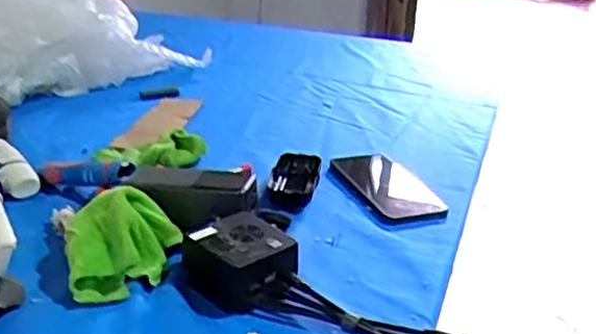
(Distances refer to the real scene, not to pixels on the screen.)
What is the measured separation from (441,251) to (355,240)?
8.4cm

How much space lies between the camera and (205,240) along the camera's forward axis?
58.9 cm

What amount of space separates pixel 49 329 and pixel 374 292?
273 mm

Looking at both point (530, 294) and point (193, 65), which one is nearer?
point (193, 65)

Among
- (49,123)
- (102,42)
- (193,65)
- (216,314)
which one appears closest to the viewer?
(216,314)

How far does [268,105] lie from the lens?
3.464 feet

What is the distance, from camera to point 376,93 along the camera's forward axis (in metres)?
1.138

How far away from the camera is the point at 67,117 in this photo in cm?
97.9

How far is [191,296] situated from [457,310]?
1.201 meters

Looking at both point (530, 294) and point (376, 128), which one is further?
point (530, 294)

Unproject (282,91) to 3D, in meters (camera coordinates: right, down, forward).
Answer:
(-0.025, -0.125, 1.130)

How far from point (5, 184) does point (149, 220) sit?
0.217 metres

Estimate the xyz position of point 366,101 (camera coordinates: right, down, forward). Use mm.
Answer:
(109, -105, 1099)

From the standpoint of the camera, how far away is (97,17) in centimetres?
105.7

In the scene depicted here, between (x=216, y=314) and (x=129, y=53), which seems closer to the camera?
(x=216, y=314)

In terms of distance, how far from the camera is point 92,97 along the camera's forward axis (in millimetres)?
1071

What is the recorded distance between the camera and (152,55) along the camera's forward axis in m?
1.099

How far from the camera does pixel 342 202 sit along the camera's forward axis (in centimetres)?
75.9

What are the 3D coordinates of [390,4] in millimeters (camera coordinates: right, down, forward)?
(337, -595, 2513)

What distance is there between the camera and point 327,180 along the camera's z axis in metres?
0.810

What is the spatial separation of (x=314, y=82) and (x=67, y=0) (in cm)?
41.8

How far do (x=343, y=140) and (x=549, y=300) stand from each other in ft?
3.257

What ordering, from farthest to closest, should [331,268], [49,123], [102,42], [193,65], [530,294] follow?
[530,294] → [193,65] → [102,42] → [49,123] → [331,268]
